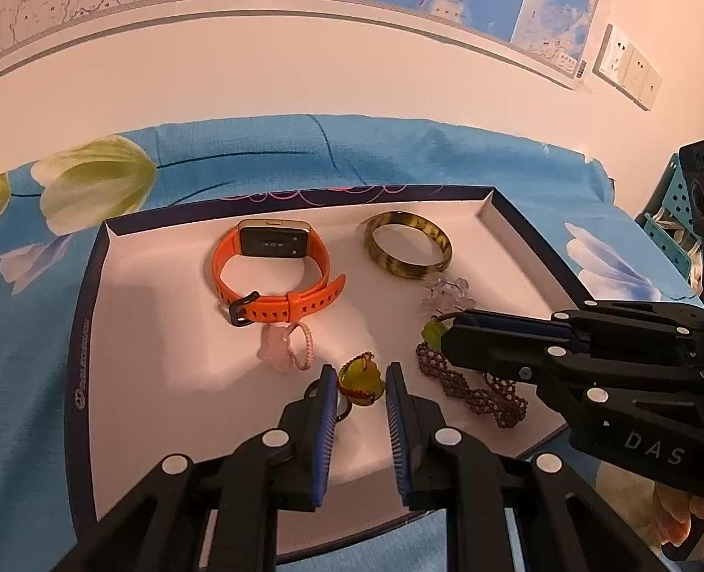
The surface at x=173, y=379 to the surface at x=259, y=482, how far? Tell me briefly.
Close to 10.0cm.
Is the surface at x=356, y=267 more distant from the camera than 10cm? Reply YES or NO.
YES.
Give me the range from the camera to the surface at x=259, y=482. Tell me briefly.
Close to 6.1cm.
